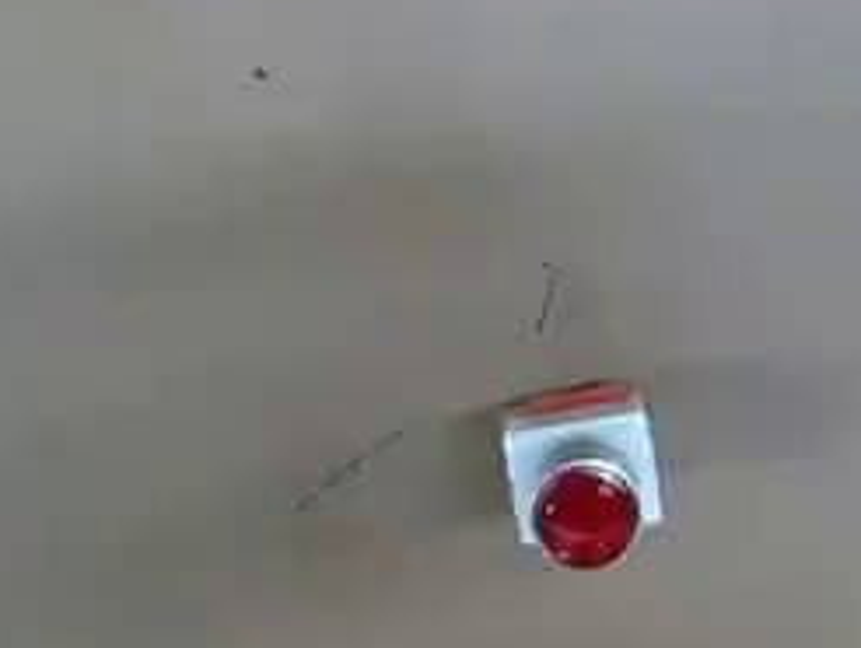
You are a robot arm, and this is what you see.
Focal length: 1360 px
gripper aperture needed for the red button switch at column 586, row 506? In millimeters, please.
I'd estimate 25 millimeters.

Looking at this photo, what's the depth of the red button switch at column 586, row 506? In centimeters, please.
It's 32.1 centimeters away.

